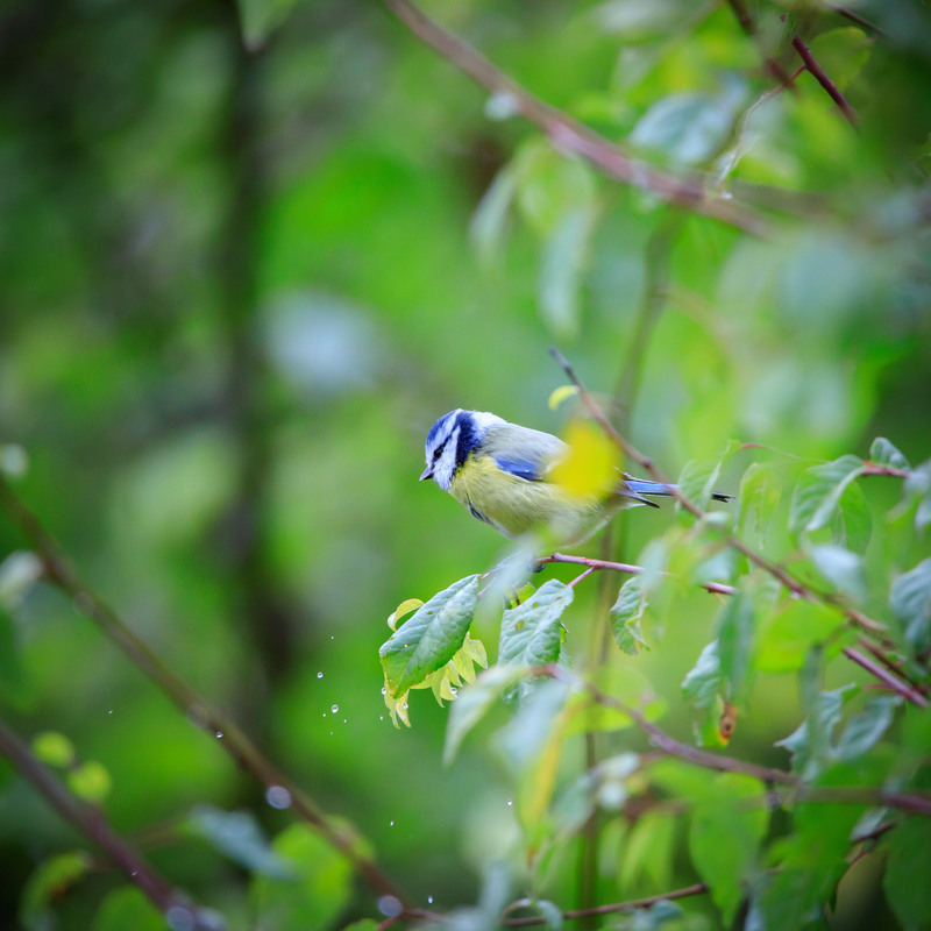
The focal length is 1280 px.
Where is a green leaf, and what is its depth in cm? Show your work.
Position in the image: (737, 832)
Edges: (725, 925), (734, 773)
Size in pixels = sqrt((734 - 725)^2 + (925 - 773)^2) = 152 px
Real size: about 5.3 cm
Distance from the camera = focal length * real size / size in pixels = 1280 * 5.3 / 152 = 44.6 cm
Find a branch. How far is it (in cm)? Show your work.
Position in the image: (701, 513)
Edges: (549, 350), (882, 632)
Size in pixels = sqrt((882 - 549)^2 + (632 - 350)^2) = 436 px
Real size: about 15.2 cm
Distance from the camera = focal length * real size / size in pixels = 1280 * 15.2 / 436 = 44.6 cm
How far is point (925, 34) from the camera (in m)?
0.413
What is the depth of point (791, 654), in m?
0.448
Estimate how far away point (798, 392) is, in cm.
40.4
